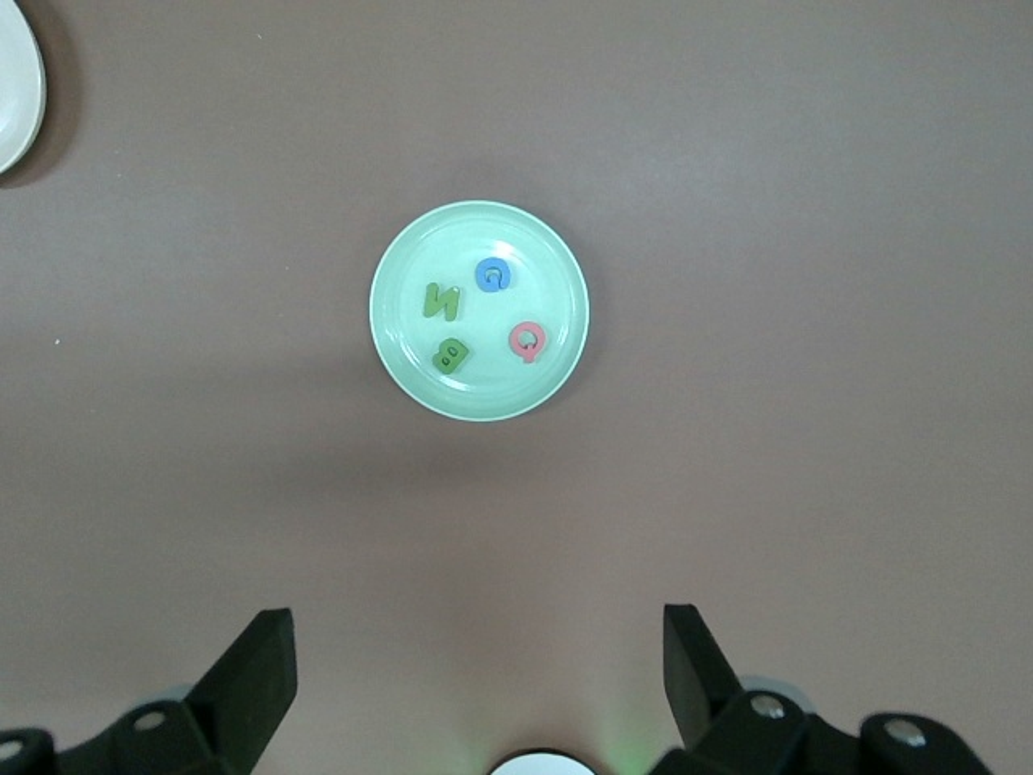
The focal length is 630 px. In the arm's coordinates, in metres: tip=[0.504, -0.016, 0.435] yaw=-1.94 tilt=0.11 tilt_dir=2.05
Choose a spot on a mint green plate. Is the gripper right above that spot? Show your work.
Mint green plate: at (478, 297)
Spot straight below the gripper: (538, 361)
Offset right in the image ~ -0.055 m
Offset up in the image ~ 0.060 m
Image right, in the arm's axes = (cos(yaw), sin(yaw)) = (cos(-1.94), sin(-1.94)) = (-0.361, -0.933)
Image up, in the arm's axes = (-sin(yaw), cos(yaw)) = (0.933, -0.361)
Move = offset right * image right + offset up * image up = -0.055 * (-0.361, -0.933) + 0.060 * (0.933, -0.361) = (0.076, 0.030) m
Target = tip + move = (0.504, -0.016) + (0.076, 0.030) = (0.580, 0.014) m
Distance to move = sqrt(0.076**2 + 0.030**2) = 0.082 m
Lined up (within 0.02 m)? 0.082 >= 0.02, so no
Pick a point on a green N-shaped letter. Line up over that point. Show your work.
Green N-shaped letter: at (436, 299)
Spot straight below the gripper: (538, 361)
Offset right in the image ~ -0.095 m
Offset up in the image ~ 0.059 m
Image right, in the arm's axes = (cos(yaw), sin(yaw)) = (cos(-1.94), sin(-1.94)) = (-0.361, -0.933)
Image up, in the arm's axes = (-sin(yaw), cos(yaw)) = (0.933, -0.361)
Move = offset right * image right + offset up * image up = -0.095 * (-0.361, -0.933) + 0.059 * (0.933, -0.361) = (0.089, 0.067) m
Target = tip + move = (0.504, -0.016) + (0.089, 0.067) = (0.593, 0.051) m
Distance to move = sqrt(0.089**2 + 0.067**2) = 0.111 m
Already lined up (within 0.02 m)? 0.111 >= 0.02, so no
